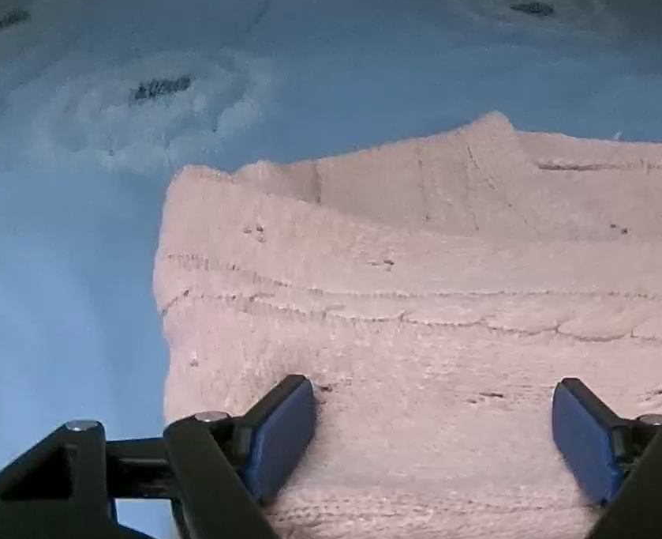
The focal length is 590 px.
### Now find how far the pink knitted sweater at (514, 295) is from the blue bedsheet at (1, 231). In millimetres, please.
249

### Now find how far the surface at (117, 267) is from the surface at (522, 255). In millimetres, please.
165

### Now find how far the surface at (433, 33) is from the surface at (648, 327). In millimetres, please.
339

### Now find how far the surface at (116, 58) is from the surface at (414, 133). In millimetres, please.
271

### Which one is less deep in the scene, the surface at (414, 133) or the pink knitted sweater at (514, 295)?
pink knitted sweater at (514, 295)

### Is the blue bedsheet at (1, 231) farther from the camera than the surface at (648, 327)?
yes

